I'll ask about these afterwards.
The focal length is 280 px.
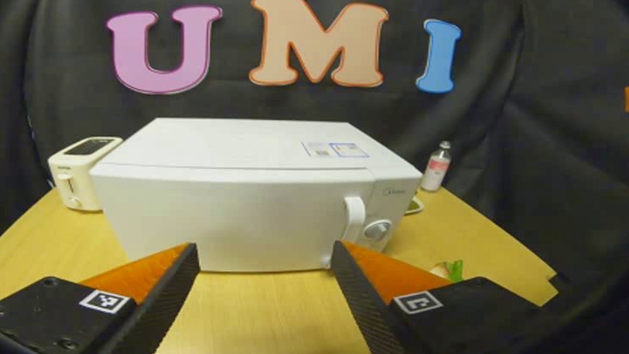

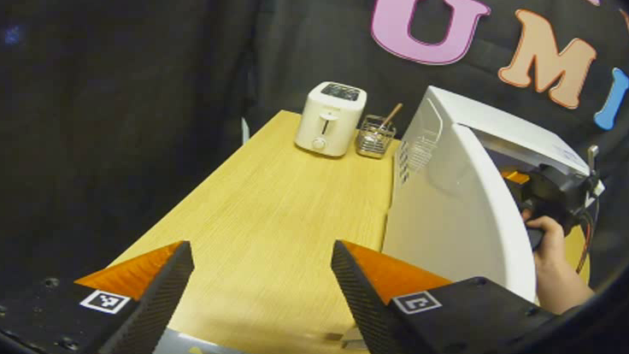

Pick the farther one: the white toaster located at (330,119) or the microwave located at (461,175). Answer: white toaster
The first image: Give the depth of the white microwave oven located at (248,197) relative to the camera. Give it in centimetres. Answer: 30.4
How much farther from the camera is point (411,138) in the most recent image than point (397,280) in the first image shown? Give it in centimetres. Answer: 50.6
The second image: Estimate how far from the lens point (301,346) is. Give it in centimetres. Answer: 28.2
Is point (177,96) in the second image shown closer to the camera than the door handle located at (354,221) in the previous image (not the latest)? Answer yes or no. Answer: no
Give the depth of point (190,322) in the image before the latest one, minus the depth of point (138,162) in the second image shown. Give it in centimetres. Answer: -21.2
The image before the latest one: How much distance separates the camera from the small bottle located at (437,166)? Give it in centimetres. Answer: 73.3
